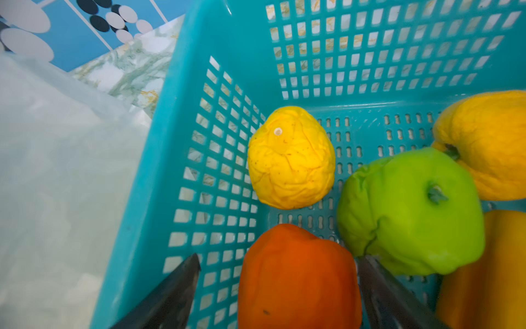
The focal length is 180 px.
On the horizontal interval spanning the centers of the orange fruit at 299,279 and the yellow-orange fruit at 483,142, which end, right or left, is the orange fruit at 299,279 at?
left

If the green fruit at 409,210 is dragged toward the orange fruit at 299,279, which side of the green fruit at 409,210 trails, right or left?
right

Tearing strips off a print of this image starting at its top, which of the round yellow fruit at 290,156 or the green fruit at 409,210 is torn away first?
the round yellow fruit

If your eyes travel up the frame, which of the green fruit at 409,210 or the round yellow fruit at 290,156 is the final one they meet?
the round yellow fruit

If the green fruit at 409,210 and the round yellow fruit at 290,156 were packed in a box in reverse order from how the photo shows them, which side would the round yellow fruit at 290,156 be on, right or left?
right

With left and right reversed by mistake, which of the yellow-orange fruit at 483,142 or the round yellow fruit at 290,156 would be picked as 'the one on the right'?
the round yellow fruit

